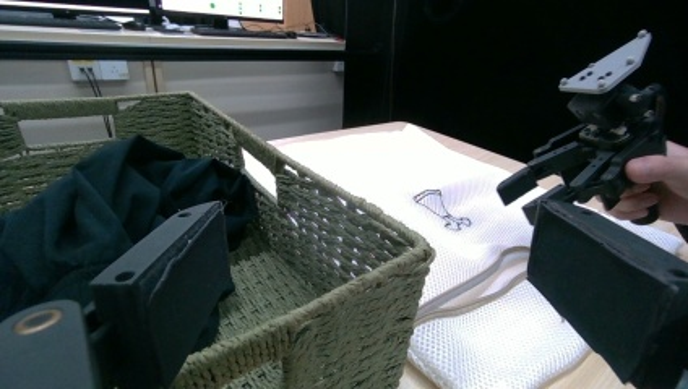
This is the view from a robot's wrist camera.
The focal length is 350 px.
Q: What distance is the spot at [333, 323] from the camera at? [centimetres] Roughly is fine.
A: 15 cm.
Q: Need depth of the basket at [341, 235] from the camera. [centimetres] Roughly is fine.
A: 23 cm.
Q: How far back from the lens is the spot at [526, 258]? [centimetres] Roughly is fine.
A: 37 cm.
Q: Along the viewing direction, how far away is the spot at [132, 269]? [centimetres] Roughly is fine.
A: 6 cm.
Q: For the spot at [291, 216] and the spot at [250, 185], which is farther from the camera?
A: The spot at [250, 185].
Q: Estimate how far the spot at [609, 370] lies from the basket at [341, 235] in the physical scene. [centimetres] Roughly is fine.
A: 23 cm.
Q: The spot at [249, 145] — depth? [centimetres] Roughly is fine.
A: 31 cm.
